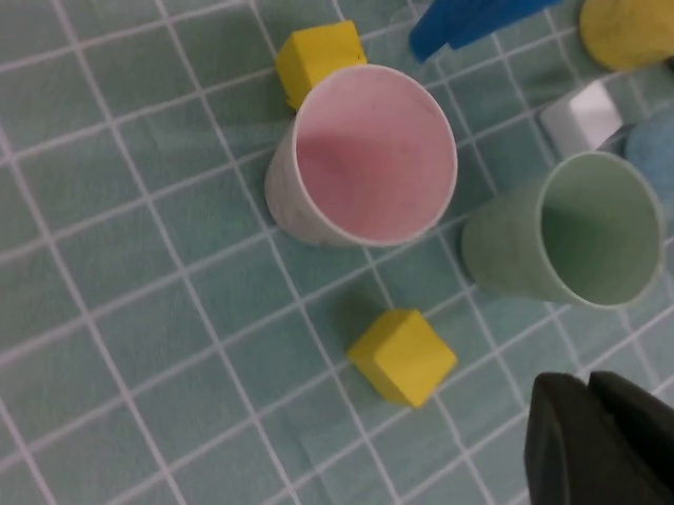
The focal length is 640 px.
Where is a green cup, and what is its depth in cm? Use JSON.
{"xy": [570, 238], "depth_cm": 37.1}
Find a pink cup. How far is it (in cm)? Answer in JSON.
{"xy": [363, 158], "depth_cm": 35.7}
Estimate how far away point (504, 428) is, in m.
0.388
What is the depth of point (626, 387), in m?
0.107
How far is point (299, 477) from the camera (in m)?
0.342
